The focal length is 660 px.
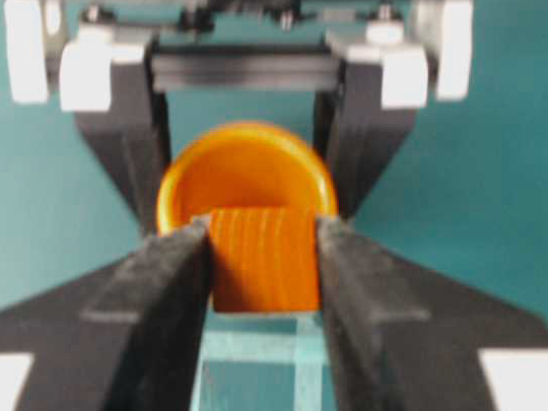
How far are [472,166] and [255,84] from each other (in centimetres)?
17.2

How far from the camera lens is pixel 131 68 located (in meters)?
0.188

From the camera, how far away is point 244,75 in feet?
0.644

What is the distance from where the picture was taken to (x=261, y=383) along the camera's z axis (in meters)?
0.290

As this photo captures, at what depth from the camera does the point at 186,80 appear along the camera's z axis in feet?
0.637

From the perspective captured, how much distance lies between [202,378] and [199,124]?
0.405 ft

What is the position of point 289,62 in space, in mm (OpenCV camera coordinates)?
(5, -43, 197)

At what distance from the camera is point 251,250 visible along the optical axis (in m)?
0.154

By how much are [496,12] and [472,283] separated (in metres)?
0.154

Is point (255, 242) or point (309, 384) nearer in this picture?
point (255, 242)

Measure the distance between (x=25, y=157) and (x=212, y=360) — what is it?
13.2 centimetres

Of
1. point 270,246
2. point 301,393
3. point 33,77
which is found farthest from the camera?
point 301,393

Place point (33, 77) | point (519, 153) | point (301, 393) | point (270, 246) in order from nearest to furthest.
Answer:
point (270, 246) < point (33, 77) < point (301, 393) < point (519, 153)

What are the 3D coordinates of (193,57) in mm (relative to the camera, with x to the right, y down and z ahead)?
(-23, -43, 192)

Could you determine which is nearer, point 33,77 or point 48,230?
point 33,77

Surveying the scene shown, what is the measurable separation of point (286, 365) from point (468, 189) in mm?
126

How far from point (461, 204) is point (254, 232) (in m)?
0.196

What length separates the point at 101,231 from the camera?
307mm

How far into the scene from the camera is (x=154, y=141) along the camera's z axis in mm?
199

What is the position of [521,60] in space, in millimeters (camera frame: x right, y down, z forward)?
(132, -78, 355)

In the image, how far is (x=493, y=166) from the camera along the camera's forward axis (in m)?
0.333

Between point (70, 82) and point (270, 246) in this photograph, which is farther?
point (70, 82)

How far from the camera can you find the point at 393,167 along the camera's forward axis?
0.329 m
